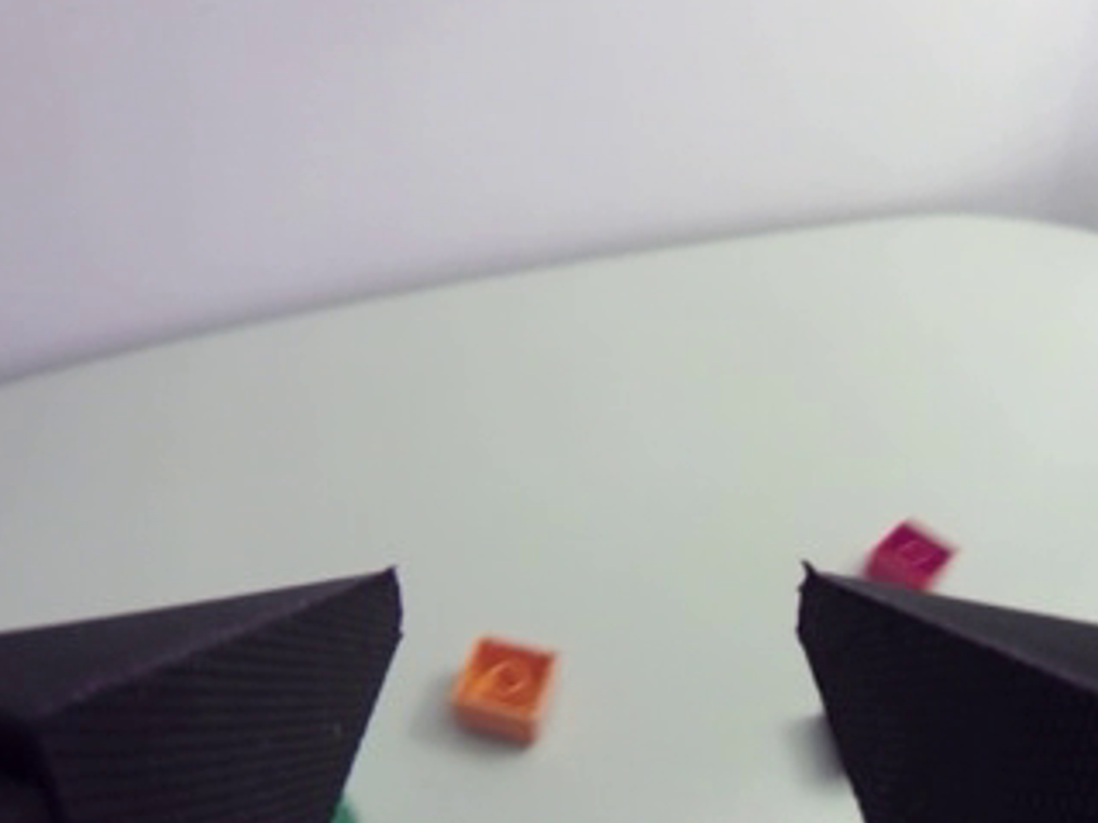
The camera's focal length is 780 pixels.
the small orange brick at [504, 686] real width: 3.2 centimeters.
